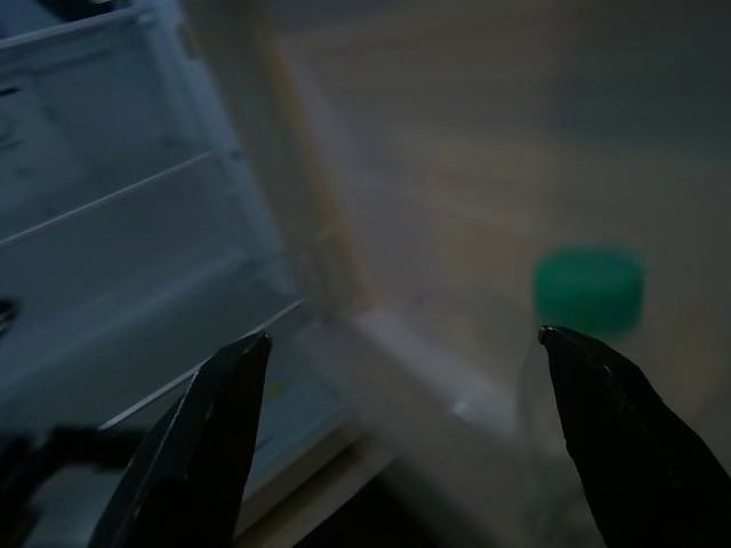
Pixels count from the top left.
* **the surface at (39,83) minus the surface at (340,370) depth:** 14 centimetres.
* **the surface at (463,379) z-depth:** 33 centimetres.
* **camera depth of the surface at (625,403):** 8 centimetres.
